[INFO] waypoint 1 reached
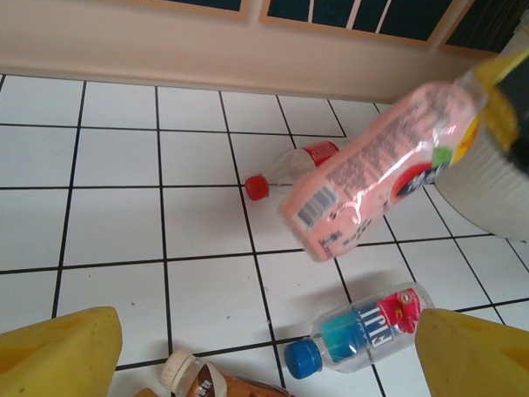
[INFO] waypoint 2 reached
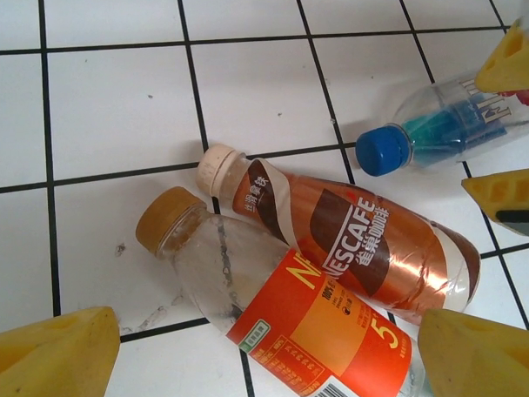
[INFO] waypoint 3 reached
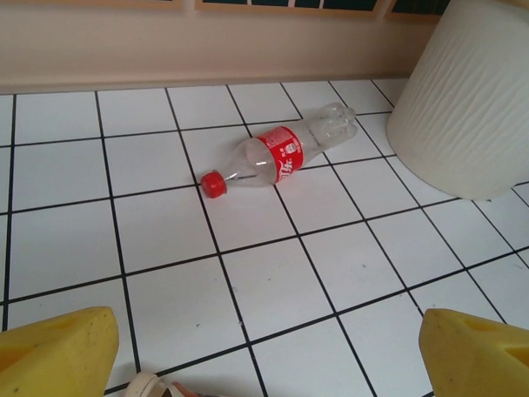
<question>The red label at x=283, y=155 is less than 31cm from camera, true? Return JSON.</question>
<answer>{"estimate": false}</answer>
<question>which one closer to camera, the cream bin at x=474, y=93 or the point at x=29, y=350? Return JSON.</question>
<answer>{"estimate": "point at x=29, y=350"}</answer>
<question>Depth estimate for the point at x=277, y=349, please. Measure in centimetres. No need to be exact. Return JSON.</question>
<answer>{"estimate_cm": 33}</answer>
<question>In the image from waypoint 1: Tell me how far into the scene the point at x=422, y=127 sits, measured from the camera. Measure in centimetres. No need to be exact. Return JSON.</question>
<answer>{"estimate_cm": 24}</answer>
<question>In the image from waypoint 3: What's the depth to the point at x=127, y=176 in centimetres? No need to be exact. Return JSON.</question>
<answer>{"estimate_cm": 42}</answer>
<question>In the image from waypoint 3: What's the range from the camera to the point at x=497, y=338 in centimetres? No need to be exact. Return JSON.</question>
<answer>{"estimate_cm": 7}</answer>
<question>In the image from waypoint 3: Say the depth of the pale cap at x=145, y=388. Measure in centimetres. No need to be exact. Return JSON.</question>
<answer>{"estimate_cm": 26}</answer>
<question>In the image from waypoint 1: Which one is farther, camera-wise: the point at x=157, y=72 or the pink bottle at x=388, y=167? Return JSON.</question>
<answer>{"estimate": "point at x=157, y=72"}</answer>
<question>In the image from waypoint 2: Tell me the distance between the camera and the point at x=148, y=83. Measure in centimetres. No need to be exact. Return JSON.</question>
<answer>{"estimate_cm": 25}</answer>
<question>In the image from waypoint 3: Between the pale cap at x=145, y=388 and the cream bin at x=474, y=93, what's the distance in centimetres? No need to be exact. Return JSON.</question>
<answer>{"estimate_cm": 46}</answer>
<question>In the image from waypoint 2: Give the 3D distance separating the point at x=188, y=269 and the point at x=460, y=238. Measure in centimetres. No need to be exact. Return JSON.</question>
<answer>{"estimate_cm": 15}</answer>
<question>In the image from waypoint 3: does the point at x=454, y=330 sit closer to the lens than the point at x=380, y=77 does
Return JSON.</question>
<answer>{"estimate": true}</answer>
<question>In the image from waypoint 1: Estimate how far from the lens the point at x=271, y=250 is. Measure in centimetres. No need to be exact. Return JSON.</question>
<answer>{"estimate_cm": 41}</answer>
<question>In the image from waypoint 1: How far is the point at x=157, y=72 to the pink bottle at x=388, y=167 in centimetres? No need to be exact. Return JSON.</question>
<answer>{"estimate_cm": 45}</answer>
